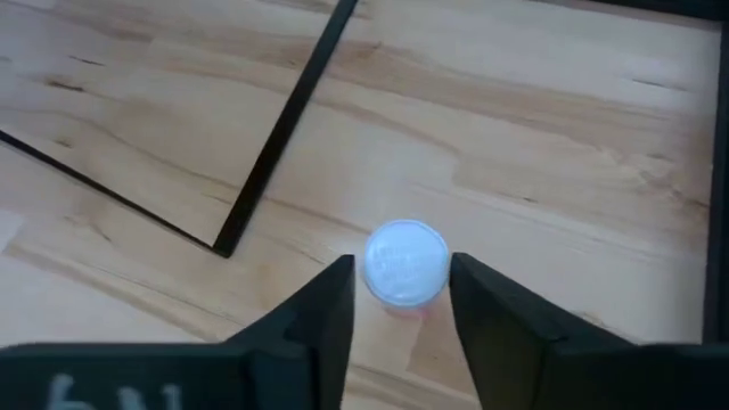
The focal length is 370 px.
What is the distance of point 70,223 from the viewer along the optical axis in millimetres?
195

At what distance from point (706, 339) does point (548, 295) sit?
59mm

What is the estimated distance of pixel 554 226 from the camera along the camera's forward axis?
16.7 cm

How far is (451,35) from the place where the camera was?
21.4cm

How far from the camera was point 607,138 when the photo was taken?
0.180 meters

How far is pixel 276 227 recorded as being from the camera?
182 mm

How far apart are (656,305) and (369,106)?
0.161m

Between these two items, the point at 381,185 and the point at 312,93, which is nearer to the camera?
the point at 381,185

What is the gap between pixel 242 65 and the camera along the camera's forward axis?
0.223 m

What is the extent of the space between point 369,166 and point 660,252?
0.446ft

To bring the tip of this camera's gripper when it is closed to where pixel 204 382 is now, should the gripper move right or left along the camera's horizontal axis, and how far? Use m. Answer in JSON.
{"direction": "left", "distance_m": 0.027}

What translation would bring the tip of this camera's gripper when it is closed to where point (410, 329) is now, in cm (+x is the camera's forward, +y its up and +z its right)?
(4.9, -3.5, 0.7)

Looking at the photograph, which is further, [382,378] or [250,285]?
[250,285]

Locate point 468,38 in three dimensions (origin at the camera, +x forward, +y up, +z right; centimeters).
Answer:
(21.2, 9.7, 5.7)

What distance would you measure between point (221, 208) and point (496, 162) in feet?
0.461

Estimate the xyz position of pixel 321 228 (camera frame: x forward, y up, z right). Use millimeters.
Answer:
(179, -11, -23)

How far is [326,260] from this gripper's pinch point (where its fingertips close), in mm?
71

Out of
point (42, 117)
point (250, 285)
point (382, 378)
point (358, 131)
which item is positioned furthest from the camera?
point (42, 117)

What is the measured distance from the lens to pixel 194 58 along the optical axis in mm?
229

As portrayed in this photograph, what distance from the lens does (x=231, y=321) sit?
16.7cm

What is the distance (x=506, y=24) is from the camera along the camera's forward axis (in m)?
0.212

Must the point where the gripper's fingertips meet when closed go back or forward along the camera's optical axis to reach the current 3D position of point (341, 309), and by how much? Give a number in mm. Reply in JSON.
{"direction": "back", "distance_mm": 28}

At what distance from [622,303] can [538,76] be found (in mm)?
120

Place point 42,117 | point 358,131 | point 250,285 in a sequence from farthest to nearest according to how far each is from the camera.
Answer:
point 42,117, point 358,131, point 250,285

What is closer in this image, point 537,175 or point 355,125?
point 537,175

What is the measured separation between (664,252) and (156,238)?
238 millimetres

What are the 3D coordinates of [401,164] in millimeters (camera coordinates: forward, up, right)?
(187, 21, 16)
